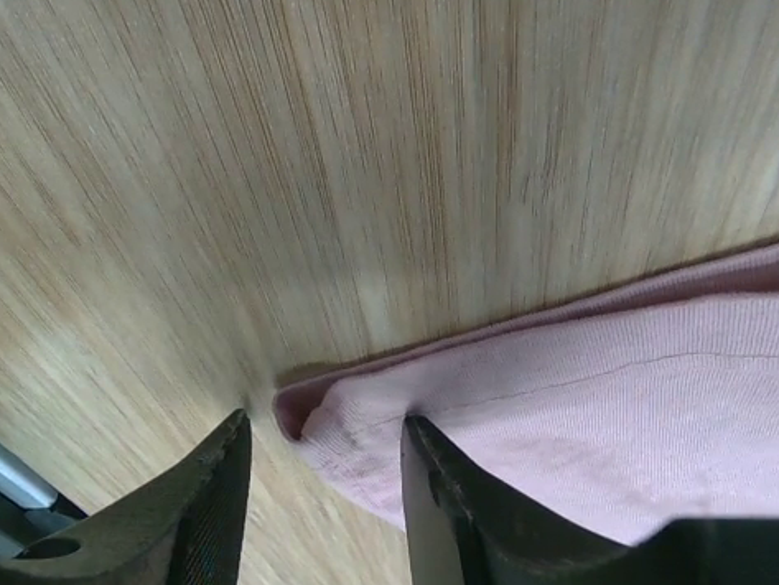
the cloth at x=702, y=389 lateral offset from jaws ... 82 mm right.
